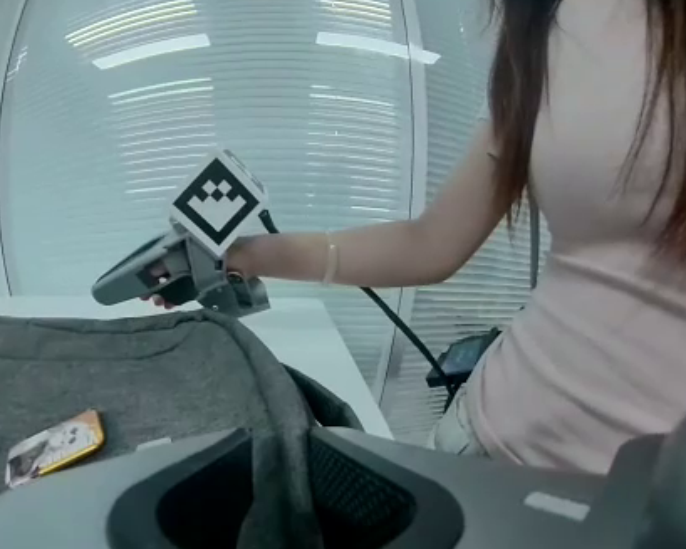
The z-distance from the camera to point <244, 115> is nineteen inches.
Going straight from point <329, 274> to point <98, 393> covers ten inches.
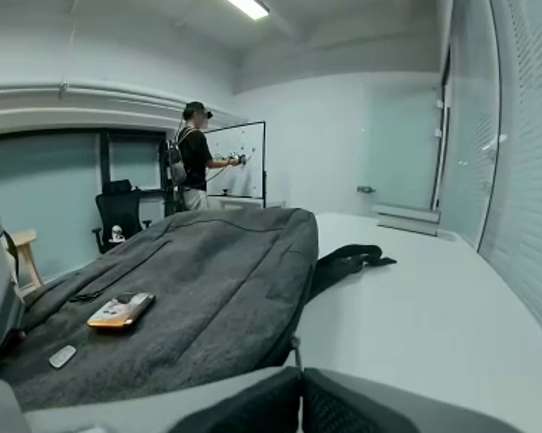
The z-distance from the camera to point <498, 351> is five inches.
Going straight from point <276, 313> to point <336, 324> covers four inches.
